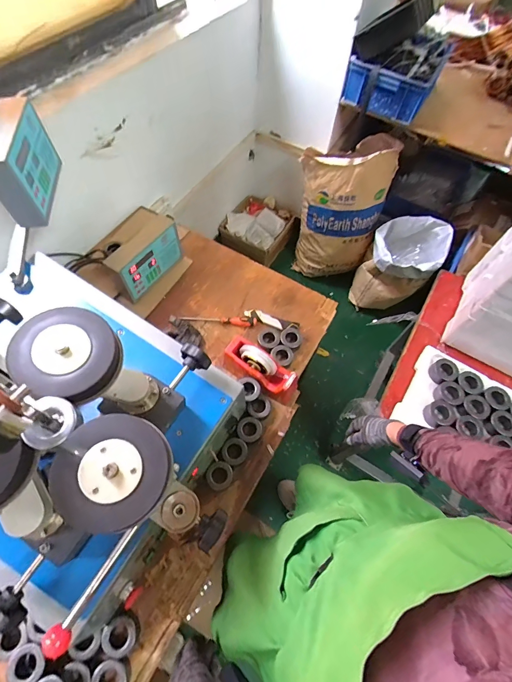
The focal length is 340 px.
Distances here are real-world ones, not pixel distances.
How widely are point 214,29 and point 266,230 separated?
0.81 meters

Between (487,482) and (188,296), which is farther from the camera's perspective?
(188,296)

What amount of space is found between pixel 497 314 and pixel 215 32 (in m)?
1.29

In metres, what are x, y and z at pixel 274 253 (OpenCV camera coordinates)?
(0.096, -0.456, 1.755)

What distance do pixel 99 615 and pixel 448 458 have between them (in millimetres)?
680

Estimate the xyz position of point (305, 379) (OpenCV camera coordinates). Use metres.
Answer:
(0.235, 0.185, 1.611)

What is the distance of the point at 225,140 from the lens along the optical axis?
1.50m

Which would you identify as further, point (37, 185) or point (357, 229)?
point (357, 229)

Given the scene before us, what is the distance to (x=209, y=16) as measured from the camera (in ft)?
3.57

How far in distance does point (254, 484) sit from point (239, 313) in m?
0.47

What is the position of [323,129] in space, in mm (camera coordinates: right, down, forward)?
(289, -910, 1447)

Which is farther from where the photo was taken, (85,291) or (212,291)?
(212,291)

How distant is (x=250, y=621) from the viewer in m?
0.50

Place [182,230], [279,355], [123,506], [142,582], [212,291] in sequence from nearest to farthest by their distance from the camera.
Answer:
[123,506], [142,582], [279,355], [212,291], [182,230]

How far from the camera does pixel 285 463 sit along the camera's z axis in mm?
1385

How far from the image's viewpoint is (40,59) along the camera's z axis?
0.79 meters

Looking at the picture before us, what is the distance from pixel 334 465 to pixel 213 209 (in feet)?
4.28

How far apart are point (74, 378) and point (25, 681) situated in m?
0.56

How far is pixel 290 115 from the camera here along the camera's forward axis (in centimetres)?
147.3

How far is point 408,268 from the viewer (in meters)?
1.44

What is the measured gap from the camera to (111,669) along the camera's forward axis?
2.009ft

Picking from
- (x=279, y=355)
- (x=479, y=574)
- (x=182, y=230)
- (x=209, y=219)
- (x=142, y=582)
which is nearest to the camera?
(x=479, y=574)

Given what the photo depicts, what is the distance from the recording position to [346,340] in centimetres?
169.3
